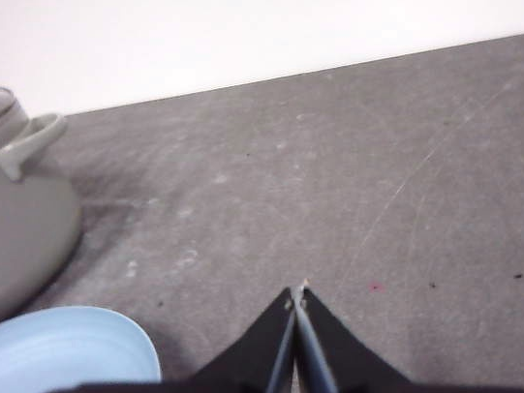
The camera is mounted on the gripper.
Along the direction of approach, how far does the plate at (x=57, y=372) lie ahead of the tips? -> 11.1 centimetres.
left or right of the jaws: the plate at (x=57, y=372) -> Left.
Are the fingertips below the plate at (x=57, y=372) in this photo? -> No.
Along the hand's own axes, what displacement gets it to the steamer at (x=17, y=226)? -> 20.4 centimetres left / 5.3 centimetres down / 18.3 centimetres forward.
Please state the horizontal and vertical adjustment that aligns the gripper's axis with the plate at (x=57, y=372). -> 15.3 centimetres left / 12.4 centimetres down.
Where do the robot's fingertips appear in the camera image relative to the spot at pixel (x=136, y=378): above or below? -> Above.
